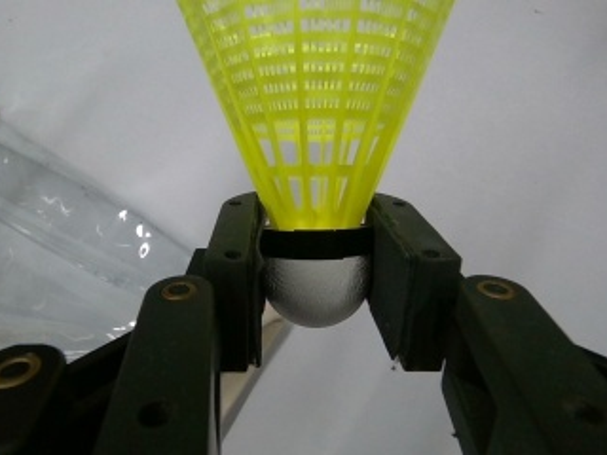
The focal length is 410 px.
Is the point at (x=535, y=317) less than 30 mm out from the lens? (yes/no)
no

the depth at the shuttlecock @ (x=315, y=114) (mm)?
71 mm

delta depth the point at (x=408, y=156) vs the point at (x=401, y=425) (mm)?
44 mm

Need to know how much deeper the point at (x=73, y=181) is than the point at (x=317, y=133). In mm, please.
168 mm

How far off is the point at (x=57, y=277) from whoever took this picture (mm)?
220 mm

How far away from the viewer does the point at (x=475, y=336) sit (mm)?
66 mm

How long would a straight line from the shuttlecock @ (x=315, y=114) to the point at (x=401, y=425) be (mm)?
160 mm

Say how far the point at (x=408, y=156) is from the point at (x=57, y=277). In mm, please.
203 mm

